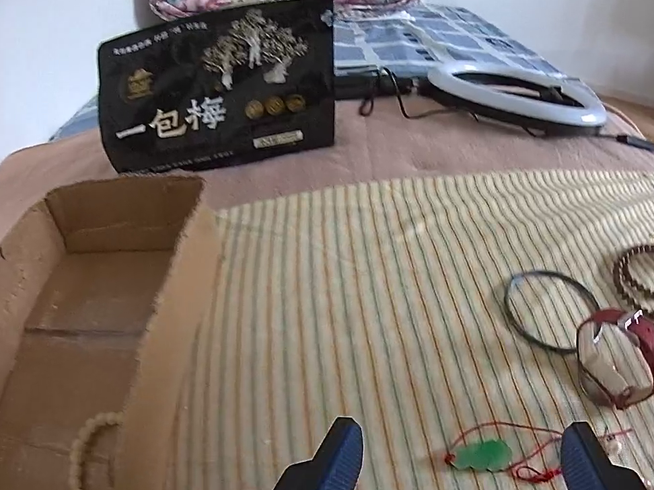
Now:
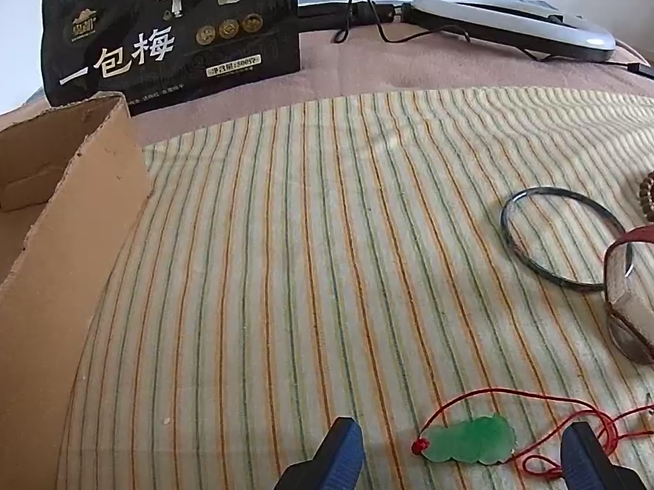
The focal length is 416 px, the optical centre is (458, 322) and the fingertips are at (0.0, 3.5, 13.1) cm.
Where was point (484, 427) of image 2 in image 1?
[491, 447]
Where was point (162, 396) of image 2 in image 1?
[260, 423]
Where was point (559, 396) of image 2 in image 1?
[541, 428]
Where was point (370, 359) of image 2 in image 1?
[414, 401]
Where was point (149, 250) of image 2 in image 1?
[231, 308]
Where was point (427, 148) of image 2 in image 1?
[447, 234]
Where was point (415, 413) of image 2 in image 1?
[445, 437]
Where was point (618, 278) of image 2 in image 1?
[587, 344]
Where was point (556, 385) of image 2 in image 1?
[540, 420]
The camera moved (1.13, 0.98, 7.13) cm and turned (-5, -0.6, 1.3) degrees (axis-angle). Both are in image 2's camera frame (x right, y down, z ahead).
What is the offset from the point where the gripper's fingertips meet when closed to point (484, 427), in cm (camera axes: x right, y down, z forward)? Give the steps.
Same point in image 1: (491, 447)
Lens distortion: too large to triangulate
Estimated depth ≈ 13.6 cm
Right of the camera = (x − centre x) × depth ÷ focal length = (484 − 458) × 13.6 ÷ 416 = 0.8 cm
Down from the camera = (y − centre y) × depth ÷ focal length = (427 − 322) × 13.6 ÷ 416 = 3.4 cm
From the fingertips = (right, down, depth) − fingertips = (0.8, 3.4, 13.6) − (0.0, 3.5, 13.1) = (0.8, -0.1, 0.5) cm
Would closing now pinch that exact spot? yes
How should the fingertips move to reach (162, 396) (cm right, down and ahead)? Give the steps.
Same point in image 1: (260, 423)
Lens distortion: too large to triangulate
Estimated depth ≈ 12.1 cm
Right of the camera ≈ -10.8 cm
Down from the camera ≈ 2.7 cm
From the fingertips = (right, down, depth) − fingertips = (-10.8, 2.7, 12.1) − (0.0, 3.5, 13.1) = (-10.8, -0.8, -1.0) cm
Would closing now pinch that exact spot? no
